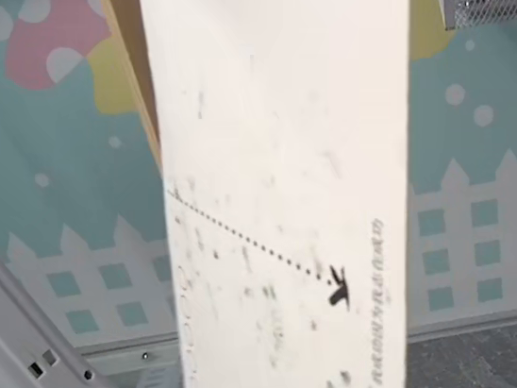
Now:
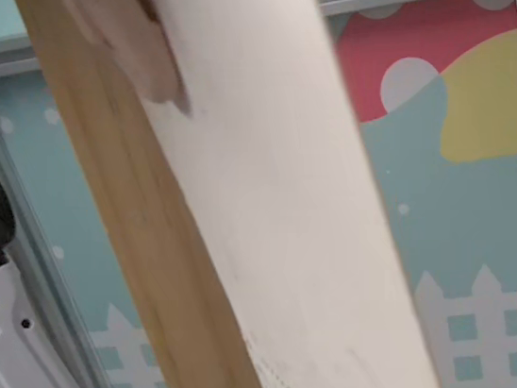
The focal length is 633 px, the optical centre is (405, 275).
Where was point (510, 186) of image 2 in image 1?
[419, 89]
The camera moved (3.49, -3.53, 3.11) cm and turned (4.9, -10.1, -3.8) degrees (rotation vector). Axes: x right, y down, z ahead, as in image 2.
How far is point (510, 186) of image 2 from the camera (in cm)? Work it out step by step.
In image 1: (419, 89)
Lens distortion: small, but non-square pixels can throw off triangulation
Depth ≈ 60.4 cm
